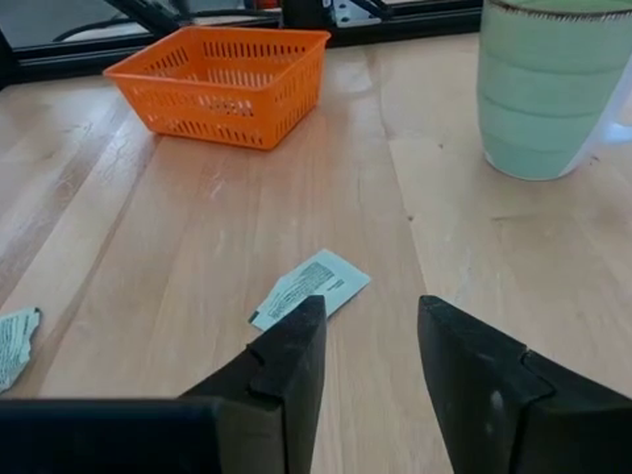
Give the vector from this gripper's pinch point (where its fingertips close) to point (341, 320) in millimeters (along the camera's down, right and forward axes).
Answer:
(22, -1, 98)

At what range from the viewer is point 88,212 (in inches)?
11.74

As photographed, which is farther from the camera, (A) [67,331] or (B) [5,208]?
(B) [5,208]

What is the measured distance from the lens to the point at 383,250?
0.238 meters

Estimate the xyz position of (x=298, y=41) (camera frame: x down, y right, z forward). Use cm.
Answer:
(-16.7, -1.5, 36.5)

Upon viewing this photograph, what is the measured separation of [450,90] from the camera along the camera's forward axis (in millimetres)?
374

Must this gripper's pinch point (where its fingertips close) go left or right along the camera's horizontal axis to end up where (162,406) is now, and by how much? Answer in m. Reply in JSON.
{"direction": "left", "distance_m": 0.026}

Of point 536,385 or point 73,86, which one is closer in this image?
point 536,385

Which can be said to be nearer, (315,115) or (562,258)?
(562,258)

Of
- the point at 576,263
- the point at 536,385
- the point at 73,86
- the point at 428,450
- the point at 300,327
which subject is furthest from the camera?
the point at 73,86

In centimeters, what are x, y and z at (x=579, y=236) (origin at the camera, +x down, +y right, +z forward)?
(0.0, 14.5, 22.9)

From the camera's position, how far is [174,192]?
0.304m

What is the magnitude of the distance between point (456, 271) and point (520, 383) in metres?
0.165

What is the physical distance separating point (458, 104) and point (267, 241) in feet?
0.692

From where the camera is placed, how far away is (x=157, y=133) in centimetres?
37.3

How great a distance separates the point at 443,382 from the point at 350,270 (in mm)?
143

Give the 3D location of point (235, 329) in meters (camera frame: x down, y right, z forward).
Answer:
(0.046, -0.040, 0.211)

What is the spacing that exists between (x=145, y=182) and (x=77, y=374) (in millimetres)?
157

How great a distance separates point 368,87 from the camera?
0.397m

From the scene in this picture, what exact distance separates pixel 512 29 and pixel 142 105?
10.70 inches

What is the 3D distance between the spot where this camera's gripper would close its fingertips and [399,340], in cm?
9.4

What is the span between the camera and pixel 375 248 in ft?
0.791

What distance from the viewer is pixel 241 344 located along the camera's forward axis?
204 mm

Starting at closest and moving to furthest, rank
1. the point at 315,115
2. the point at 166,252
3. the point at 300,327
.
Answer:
the point at 300,327 → the point at 166,252 → the point at 315,115

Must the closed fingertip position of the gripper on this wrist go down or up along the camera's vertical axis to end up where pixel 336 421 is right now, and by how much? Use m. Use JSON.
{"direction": "down", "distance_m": 0.056}

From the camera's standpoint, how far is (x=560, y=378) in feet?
0.205

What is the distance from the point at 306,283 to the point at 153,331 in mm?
80
